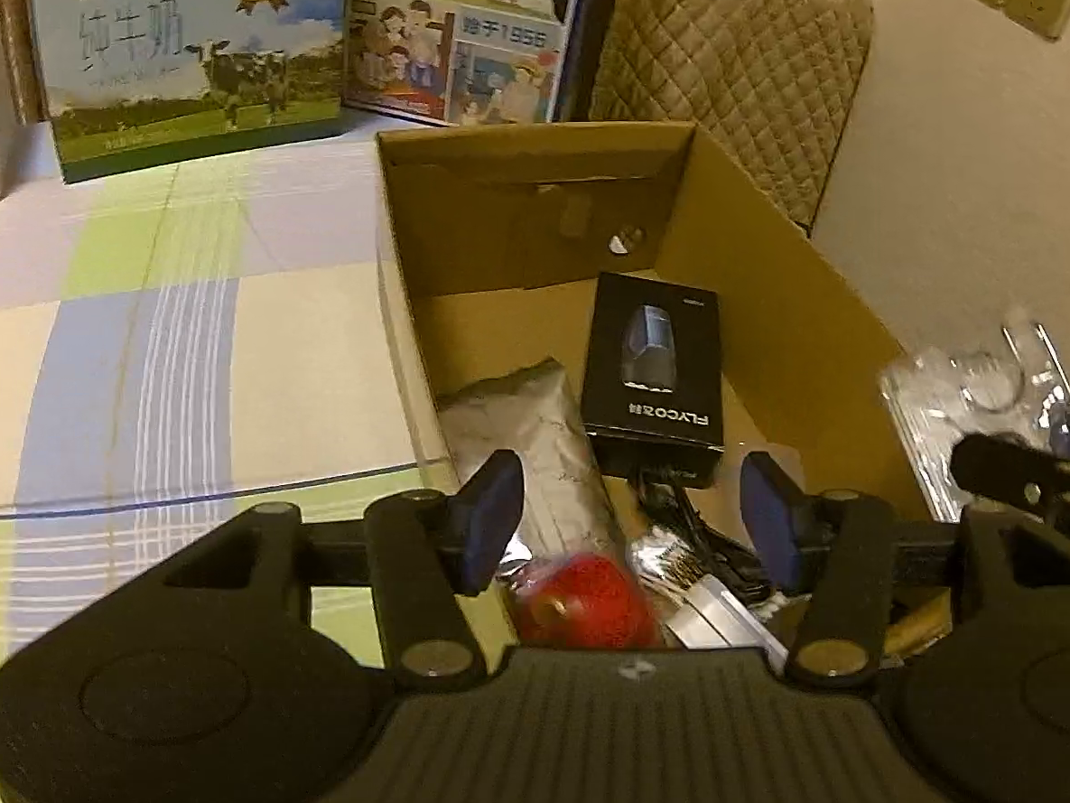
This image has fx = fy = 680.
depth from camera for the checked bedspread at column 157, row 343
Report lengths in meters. around 0.350 meters
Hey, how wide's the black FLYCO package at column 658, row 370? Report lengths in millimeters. around 77 millimeters
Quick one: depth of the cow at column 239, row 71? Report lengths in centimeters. around 46.2 centimeters
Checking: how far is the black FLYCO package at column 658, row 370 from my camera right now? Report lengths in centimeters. around 37.6 centimeters
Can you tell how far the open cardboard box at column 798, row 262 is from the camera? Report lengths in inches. around 14.3 inches
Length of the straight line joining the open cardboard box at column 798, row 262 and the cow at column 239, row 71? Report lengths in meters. around 0.458 meters
